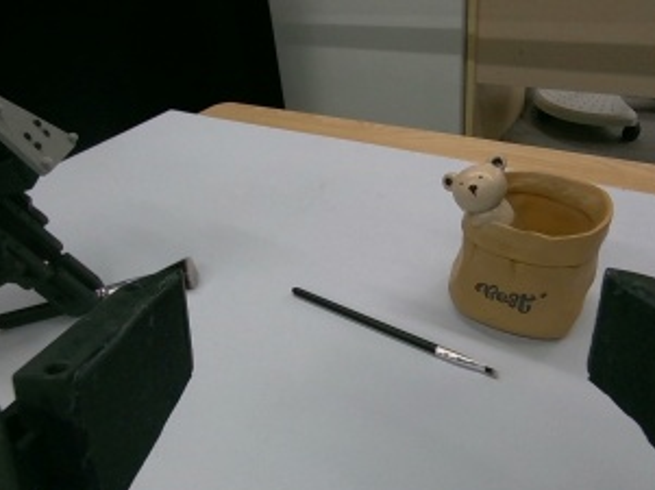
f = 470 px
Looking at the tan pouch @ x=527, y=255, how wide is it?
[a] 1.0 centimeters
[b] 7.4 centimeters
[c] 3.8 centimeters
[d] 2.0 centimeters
[b]
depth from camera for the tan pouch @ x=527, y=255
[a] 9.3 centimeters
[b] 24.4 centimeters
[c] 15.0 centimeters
[b]
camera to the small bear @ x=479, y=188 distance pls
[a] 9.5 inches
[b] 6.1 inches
[a]
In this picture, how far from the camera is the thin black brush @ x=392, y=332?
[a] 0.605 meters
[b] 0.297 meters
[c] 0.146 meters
[b]
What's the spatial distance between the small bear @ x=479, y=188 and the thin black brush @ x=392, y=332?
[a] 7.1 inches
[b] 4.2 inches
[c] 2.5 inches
[b]
